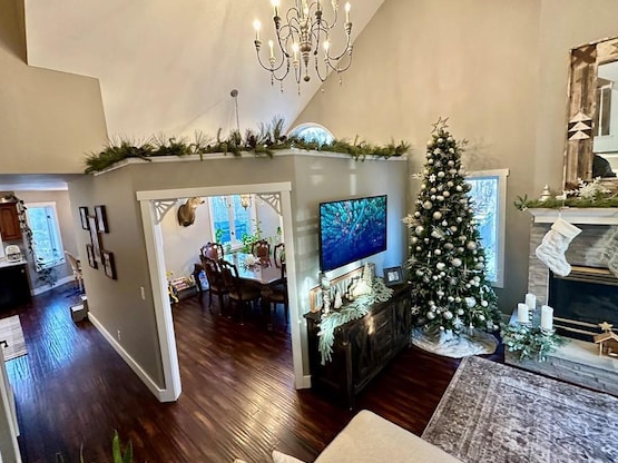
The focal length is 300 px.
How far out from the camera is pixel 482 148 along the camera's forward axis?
410 centimetres

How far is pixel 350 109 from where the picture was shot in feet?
17.4

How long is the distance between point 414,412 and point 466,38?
458 centimetres

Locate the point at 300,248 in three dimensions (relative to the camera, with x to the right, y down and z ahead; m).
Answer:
(-0.09, 0.17, 3.02)

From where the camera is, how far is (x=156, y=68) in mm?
3740

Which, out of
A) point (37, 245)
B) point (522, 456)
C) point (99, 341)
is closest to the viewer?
point (522, 456)

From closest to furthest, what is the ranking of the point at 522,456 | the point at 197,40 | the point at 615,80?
the point at 522,456 → the point at 615,80 → the point at 197,40

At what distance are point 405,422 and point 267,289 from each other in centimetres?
268

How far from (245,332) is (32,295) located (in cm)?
579

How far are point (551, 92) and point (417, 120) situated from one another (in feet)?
5.46

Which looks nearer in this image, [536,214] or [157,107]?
[536,214]

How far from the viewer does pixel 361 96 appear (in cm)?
511

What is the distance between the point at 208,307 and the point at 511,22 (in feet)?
20.5

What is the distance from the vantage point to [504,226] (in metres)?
4.06

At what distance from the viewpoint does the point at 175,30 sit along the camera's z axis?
11.5 ft

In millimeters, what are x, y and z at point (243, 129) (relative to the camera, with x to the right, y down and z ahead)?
(-1201, -1866, 5409)

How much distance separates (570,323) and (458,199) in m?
1.83

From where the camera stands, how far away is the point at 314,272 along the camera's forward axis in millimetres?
3204

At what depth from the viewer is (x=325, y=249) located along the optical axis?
314 cm

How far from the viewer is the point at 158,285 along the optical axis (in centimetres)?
295

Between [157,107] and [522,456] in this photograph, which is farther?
[157,107]

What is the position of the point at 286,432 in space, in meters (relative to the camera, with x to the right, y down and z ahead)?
(-0.20, 1.76, 2.66)
